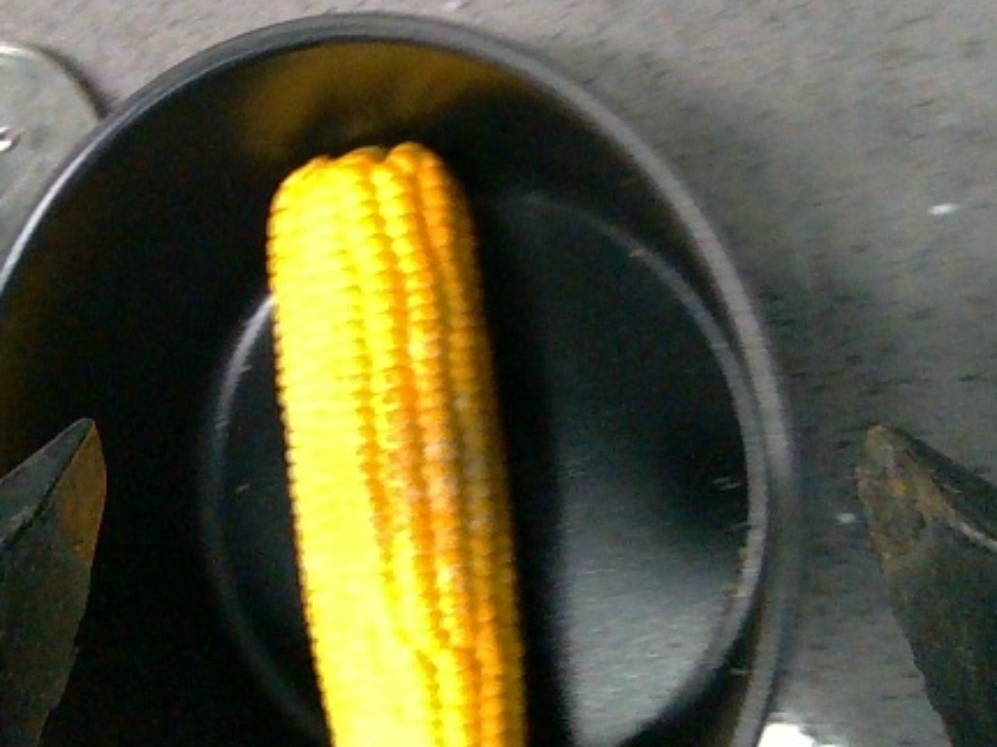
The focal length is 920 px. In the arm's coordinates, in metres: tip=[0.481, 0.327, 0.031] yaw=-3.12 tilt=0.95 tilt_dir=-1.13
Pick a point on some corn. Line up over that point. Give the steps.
Corn: pixel (375, 283)
Where the gripper would land: (688, 495)
Error right in the picture: about -0.053 m
Error up in the picture: about 0.043 m
Picture right, in the arm's axes = (cos(yaw), sin(yaw)) = (cos(-3.12), sin(-3.12)) = (-1.000, -0.022)
Picture up, in the arm's axes = (-sin(yaw), cos(yaw)) = (0.022, -1.000)
Move = error right * picture right + error up * picture up = -0.053 * (-1.000, -0.022) + 0.043 * (0.022, -1.000) = (0.054, -0.042) m
New position = tip + move = (0.481, 0.327) + (0.054, -0.042) = (0.535, 0.285) m
Distance to move = sqrt(0.054^2 + (-0.042)^2) = 0.068 m
Lined up before the move (within 0.02 m)? 0.068 >= 0.02, so no
